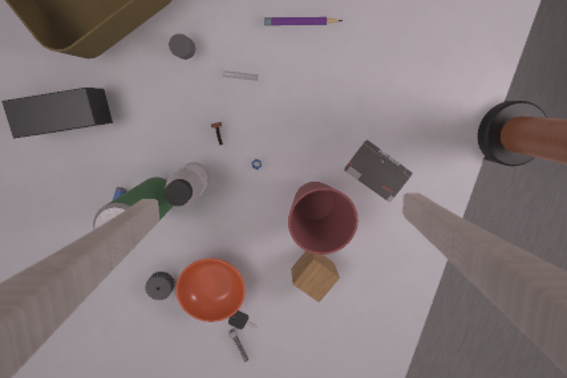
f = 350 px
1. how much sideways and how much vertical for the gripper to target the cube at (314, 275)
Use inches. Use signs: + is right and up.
[1.8, -7.5]
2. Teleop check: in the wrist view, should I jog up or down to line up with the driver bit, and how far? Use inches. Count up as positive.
2.9
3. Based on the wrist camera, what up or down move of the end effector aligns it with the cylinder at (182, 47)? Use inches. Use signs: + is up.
4.3
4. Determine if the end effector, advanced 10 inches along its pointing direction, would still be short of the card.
Yes
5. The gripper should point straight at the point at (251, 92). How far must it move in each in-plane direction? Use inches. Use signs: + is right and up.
[-1.5, 2.1]
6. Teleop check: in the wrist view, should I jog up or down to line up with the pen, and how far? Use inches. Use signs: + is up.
5.7
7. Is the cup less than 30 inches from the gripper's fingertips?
Yes
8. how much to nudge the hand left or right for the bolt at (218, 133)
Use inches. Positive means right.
-3.3
